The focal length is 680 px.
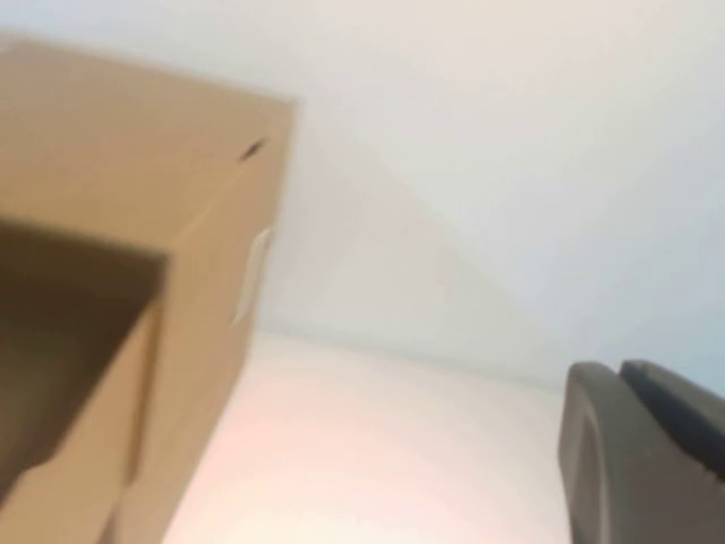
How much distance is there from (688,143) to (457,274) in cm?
25.0

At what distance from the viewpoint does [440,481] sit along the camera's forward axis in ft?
2.092

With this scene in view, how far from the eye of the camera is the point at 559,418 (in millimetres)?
767

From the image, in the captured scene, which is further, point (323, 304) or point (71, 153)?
point (323, 304)

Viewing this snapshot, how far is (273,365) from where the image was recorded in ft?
2.447

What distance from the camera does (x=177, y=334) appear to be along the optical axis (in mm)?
367

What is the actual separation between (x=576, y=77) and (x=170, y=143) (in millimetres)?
374

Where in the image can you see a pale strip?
(255,273)

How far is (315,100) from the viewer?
25.05 inches

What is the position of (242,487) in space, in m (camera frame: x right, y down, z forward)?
(-0.093, 0.176, 0.581)

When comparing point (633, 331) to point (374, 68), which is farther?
point (633, 331)

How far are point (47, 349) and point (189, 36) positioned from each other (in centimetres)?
32.6

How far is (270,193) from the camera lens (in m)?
0.572

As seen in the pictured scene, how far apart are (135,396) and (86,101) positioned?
23.9 cm

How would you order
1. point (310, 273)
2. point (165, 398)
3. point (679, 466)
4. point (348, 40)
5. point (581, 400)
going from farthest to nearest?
1. point (310, 273)
2. point (348, 40)
3. point (165, 398)
4. point (581, 400)
5. point (679, 466)

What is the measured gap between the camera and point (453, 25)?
0.597 meters

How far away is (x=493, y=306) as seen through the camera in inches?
29.50

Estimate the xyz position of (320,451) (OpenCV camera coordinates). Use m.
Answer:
(-0.031, 0.161, 0.639)
